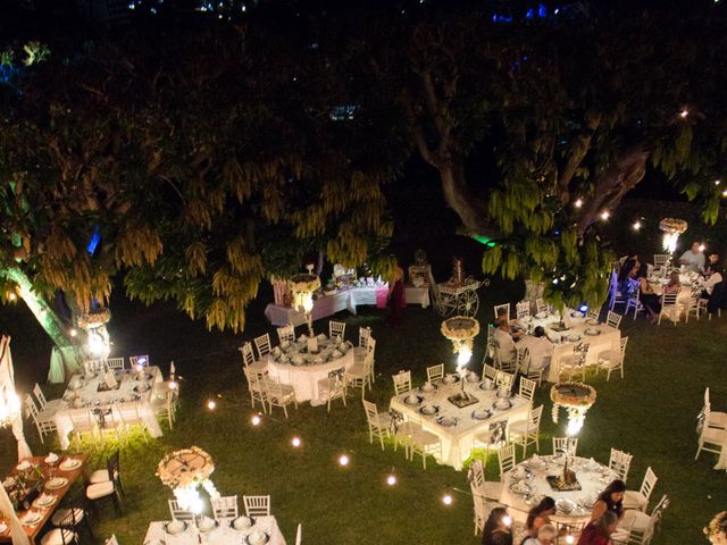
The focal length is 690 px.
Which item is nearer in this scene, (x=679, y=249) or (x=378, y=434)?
(x=378, y=434)

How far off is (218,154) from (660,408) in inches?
329

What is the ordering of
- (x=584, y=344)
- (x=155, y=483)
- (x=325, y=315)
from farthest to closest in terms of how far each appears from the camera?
(x=325, y=315), (x=584, y=344), (x=155, y=483)

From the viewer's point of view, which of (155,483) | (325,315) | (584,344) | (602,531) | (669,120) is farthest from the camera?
(325,315)

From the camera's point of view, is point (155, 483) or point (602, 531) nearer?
point (602, 531)

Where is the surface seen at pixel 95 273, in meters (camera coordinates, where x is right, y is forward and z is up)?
(-3.54, 9.07, -0.01)

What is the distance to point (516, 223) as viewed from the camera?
921 centimetres

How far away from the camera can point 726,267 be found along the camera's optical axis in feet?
56.7

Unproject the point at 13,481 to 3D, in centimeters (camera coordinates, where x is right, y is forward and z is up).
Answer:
(-475, 928, -284)

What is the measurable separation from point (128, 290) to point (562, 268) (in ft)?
19.2

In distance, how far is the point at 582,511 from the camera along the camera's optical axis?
8164mm

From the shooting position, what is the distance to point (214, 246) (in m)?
9.35

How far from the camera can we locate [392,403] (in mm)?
10930

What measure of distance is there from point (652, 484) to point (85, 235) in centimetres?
786

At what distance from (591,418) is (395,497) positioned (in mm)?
3817

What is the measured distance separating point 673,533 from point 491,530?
10.4ft

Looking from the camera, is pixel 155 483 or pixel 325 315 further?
pixel 325 315

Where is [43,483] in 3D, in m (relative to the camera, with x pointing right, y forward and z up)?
(-4.40, 9.43, -2.90)

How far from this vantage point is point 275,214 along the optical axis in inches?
344

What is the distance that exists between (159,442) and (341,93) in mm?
6431

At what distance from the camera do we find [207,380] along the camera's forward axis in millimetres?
13414

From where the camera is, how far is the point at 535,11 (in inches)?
403

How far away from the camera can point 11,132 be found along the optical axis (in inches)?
331
